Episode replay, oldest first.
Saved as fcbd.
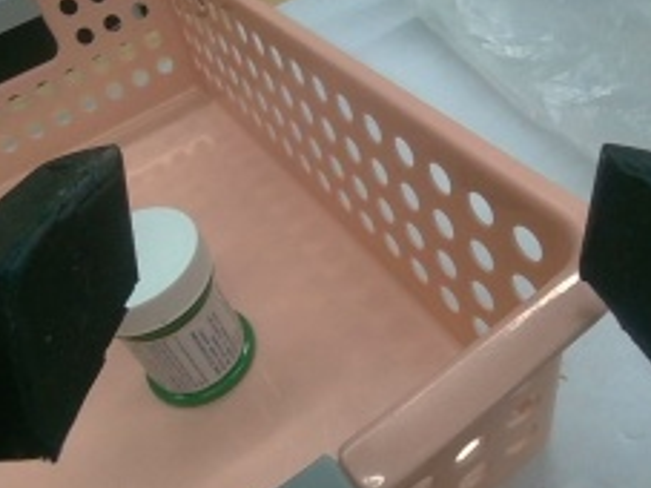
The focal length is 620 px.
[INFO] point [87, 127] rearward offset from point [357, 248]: 88 millimetres
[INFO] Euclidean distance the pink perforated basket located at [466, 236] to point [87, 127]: 238 millimetres
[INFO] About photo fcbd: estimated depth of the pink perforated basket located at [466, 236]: 158 millimetres
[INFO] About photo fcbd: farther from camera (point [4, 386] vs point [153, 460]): point [153, 460]
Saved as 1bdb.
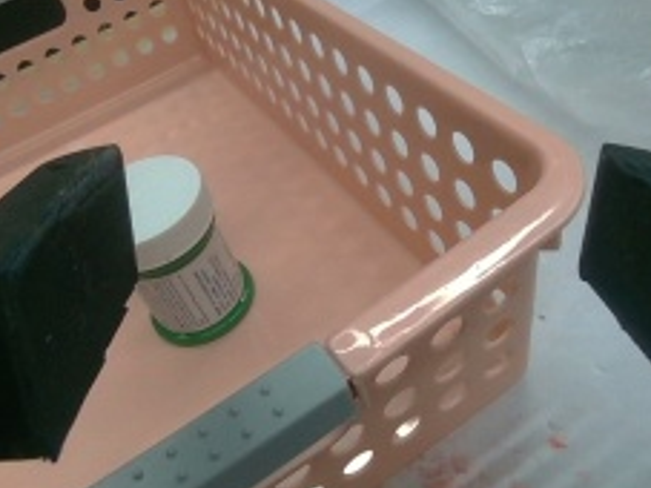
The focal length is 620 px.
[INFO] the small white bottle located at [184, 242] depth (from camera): 186 millimetres
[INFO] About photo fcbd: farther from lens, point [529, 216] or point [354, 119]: point [354, 119]
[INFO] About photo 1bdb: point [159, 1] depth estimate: 328 millimetres
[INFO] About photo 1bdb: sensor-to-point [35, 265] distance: 75 millimetres
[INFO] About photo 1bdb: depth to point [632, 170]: 91 millimetres
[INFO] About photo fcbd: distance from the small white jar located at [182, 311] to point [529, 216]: 98 millimetres
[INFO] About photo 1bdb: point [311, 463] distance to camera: 141 millimetres
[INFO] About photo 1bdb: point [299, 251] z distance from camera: 236 millimetres
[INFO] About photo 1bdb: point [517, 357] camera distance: 170 millimetres
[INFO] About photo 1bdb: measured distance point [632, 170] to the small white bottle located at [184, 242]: 130 millimetres
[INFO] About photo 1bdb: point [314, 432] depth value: 106 millimetres
